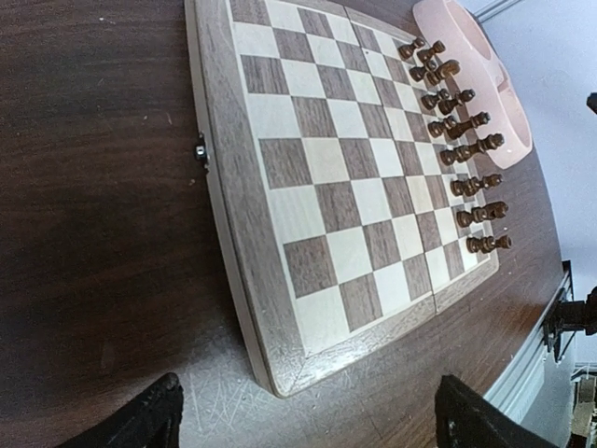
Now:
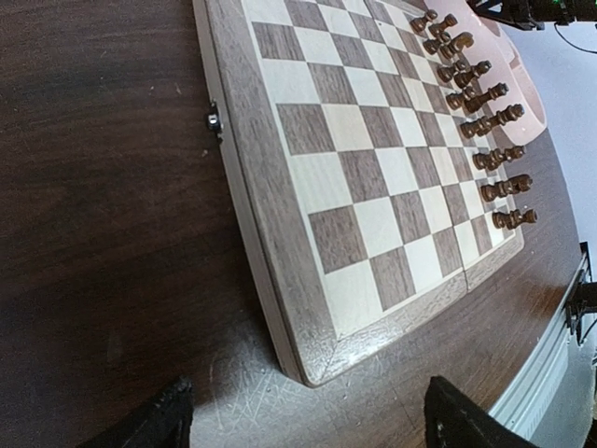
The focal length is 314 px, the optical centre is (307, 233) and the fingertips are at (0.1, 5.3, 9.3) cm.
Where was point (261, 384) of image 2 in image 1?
[237, 392]
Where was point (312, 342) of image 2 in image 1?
[282, 358]
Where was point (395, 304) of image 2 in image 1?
[362, 326]
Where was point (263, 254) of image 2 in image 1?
[241, 280]
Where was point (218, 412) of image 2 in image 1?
[198, 416]
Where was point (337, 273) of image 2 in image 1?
[307, 297]
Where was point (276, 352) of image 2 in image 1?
[251, 365]
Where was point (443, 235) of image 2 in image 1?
[414, 261]
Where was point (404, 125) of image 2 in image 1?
[382, 156]
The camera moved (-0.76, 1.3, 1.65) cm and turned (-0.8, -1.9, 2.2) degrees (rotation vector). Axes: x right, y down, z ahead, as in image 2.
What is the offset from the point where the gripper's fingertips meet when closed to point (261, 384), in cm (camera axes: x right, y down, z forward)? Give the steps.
Same point in image 1: (237, 392)
Lens distortion: too large to triangulate
Depth by eye ≈ 15.0 cm
Right of the camera ≈ -2.4 cm
Down from the camera ≈ 7.8 cm
Offset = (right, down, depth) - fingertips = (-2.4, 7.8, 15.0) - (0.1, 5.3, 9.3) = (-2.5, 2.5, 5.7) cm
Would the fingertips close on that exact spot? no
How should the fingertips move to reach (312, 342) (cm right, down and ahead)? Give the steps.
Same point in image 1: (282, 358)
Lens distortion: small
Without the rotation = (282, 358) rotated by (0.8, 1.9, -2.2) degrees = (297, 353)
Disparity in x = 297 - 312 = -15 px
Pixels from centre = 297 - 307 = -10 px
Depth = (focal length × move right - pixels from centre × move ahead) / disparity = (314 × (-0.76) - (-10) × 1.65) / (-15) = (-238.64 - (-16.5)) / (-15) = -222.14 / (-15) = 14.8 cm
Right of the camera ≈ 0.2 cm
Down from the camera ≈ 5.3 cm
Offset = (right, down, depth) - fingertips = (0.2, 5.3, 14.8) - (0.1, 5.3, 9.3) = (0.1, 0.0, 5.5) cm
Would the fingertips close on that exact spot? no
